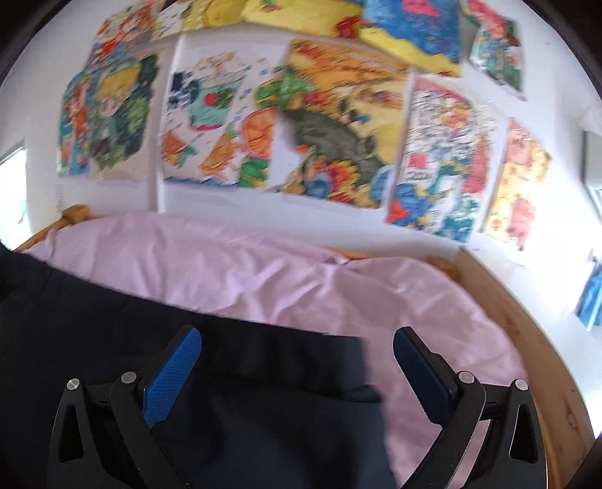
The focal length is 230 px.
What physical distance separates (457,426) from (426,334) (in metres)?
0.267

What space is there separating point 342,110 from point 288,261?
12.17 inches

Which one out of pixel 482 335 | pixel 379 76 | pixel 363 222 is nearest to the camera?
pixel 482 335

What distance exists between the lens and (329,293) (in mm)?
368

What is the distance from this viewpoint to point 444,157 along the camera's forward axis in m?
0.391

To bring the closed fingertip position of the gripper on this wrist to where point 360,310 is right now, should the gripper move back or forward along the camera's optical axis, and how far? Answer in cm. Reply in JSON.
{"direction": "forward", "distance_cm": 20.3}

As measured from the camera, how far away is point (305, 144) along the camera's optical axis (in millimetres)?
414

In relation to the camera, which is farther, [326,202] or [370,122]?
[326,202]

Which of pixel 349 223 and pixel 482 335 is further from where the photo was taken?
pixel 349 223

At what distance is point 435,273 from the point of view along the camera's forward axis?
1.256 feet

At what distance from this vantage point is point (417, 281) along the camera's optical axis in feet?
1.209

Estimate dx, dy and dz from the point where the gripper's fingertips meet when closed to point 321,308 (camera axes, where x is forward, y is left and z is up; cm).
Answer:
(21.2, -3.5, -3.7)

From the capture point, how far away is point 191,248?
367 mm

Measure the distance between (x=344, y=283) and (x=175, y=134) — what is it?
0.469 metres

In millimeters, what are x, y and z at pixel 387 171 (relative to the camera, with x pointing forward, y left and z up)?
(426, -186, 182)

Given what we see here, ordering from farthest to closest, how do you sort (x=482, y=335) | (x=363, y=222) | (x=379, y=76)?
(x=363, y=222) → (x=379, y=76) → (x=482, y=335)

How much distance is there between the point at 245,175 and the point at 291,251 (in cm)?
18.5

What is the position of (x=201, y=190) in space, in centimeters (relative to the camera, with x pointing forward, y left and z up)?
(46.6, 21.5, 15.3)

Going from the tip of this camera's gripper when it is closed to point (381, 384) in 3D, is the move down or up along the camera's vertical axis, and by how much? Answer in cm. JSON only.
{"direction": "down", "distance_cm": 11.1}

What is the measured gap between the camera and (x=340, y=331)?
30.7 centimetres

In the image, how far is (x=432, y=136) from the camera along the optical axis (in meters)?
0.372

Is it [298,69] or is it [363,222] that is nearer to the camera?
[298,69]

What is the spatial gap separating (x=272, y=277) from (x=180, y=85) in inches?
18.09

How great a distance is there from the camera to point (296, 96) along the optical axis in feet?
1.190

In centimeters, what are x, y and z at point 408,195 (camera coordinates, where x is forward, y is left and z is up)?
(44.6, -24.0, 13.9)

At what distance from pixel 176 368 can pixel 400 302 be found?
0.323 meters

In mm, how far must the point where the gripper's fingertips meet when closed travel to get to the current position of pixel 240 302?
220
